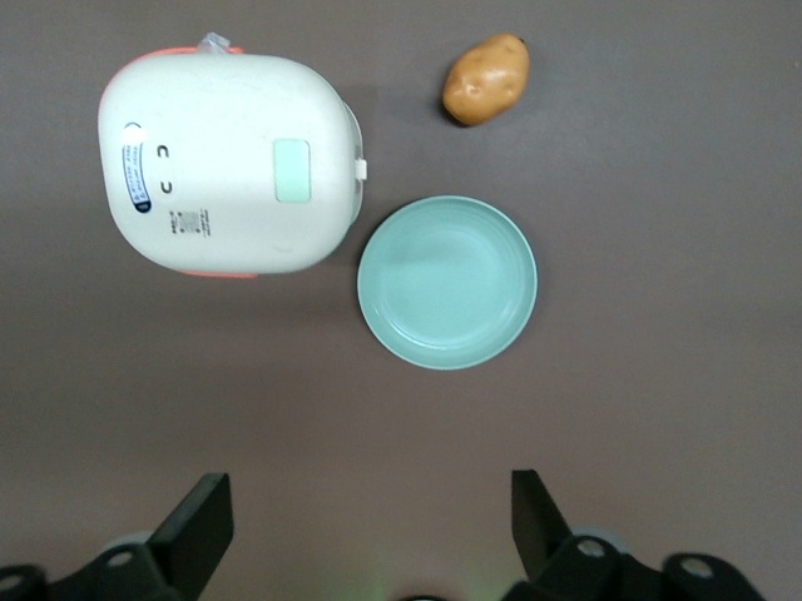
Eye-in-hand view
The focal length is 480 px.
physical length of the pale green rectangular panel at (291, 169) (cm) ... 4
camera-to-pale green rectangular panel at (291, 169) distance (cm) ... 35
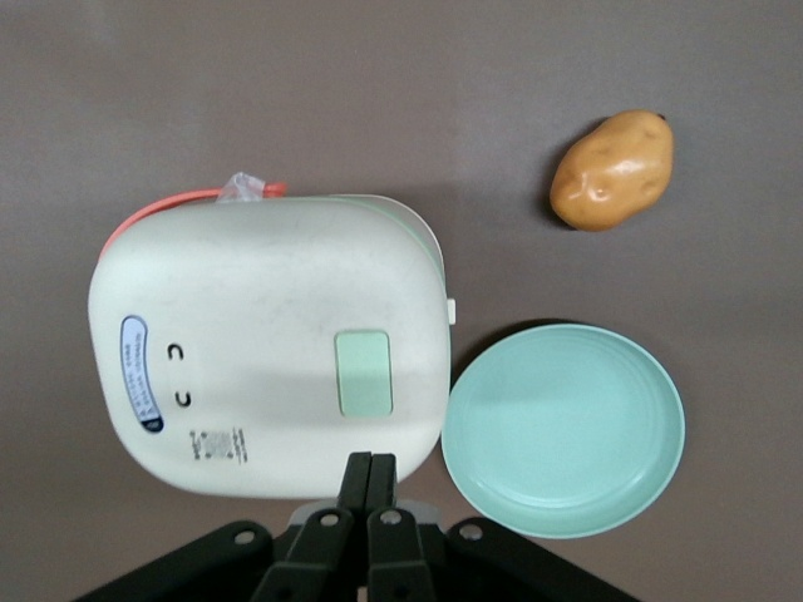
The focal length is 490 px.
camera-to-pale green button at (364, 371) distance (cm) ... 23
